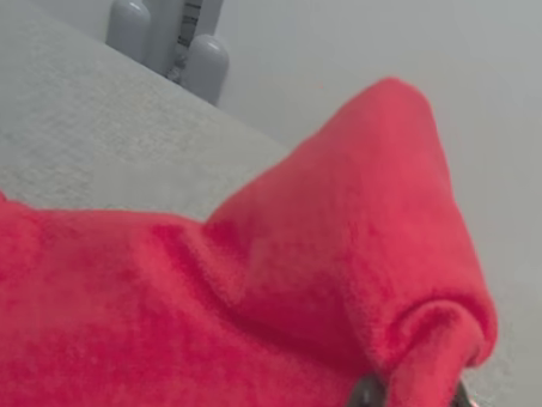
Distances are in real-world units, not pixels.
straight-line distance the point at (311, 107) to the point at (516, 137) = 8 inches
3D distance between the point at (354, 72) and the point at (217, 24) = 5 inches
the point at (174, 43) range from camera = 25 inches
the point at (181, 29) distance from lens = 25 inches
lens-to-point at (311, 107) distance = 25 inches
foreground pick, the point at (217, 24) vs the point at (47, 131) = the point at (47, 131)
